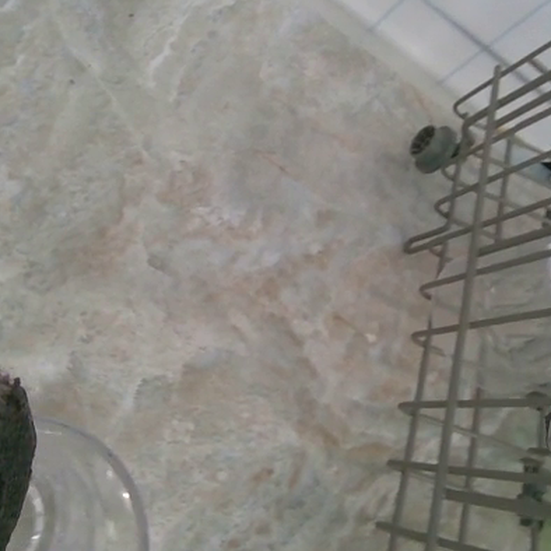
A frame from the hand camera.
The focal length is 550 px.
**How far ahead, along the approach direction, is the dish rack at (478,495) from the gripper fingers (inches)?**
5.9 in more.

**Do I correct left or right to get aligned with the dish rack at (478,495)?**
The dish rack at (478,495)? right.

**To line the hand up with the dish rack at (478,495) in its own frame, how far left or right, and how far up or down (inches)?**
It's 4.5 in right and 8.8 in down in the gripper's frame.

